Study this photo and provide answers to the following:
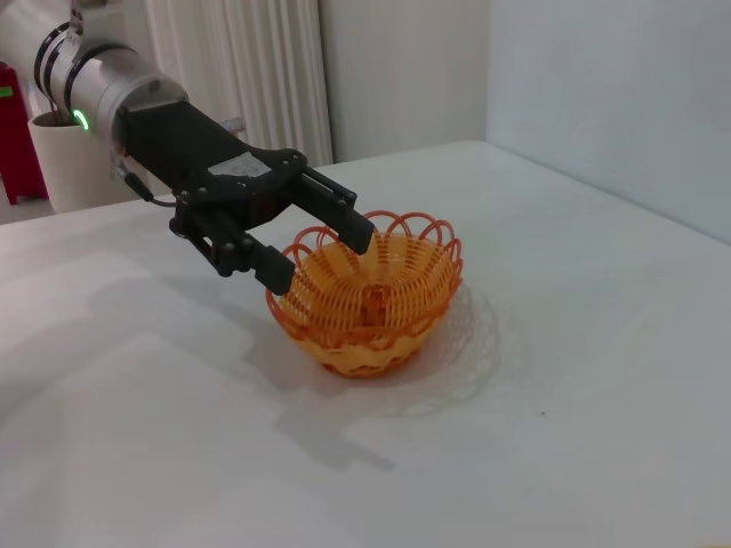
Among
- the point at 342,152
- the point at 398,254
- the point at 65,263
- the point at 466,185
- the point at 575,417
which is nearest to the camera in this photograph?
the point at 575,417

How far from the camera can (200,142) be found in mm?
394

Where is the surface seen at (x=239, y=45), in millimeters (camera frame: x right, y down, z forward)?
(-319, -552, 1668)

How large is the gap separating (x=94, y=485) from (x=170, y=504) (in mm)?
45

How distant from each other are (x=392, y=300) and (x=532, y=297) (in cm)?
10.9

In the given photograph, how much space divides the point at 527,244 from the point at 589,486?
281 millimetres

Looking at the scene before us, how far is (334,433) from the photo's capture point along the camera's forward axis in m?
0.375

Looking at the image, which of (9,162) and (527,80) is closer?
(527,80)

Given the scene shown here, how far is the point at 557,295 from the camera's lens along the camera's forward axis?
1.635ft

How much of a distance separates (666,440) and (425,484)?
0.415 feet

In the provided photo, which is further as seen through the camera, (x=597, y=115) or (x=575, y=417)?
(x=597, y=115)

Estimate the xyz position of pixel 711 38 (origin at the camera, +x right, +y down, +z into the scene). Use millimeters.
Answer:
(256, -180, 528)

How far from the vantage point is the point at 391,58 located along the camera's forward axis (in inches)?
52.95

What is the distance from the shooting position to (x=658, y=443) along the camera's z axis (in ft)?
1.159

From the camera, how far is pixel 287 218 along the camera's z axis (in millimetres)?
665

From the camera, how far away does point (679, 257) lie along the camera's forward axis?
21.26 inches

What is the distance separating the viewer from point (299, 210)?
681 millimetres

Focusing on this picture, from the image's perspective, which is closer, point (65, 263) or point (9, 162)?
point (65, 263)

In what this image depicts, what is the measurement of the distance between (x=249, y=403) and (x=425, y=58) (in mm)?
930

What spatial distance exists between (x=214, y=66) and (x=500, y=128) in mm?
1055

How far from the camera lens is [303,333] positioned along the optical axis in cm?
40.8

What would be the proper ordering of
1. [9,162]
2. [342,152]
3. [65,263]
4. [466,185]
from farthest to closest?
[9,162] > [342,152] > [466,185] > [65,263]

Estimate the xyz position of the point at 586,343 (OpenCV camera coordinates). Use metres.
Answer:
(0.135, 0.043, 0.439)
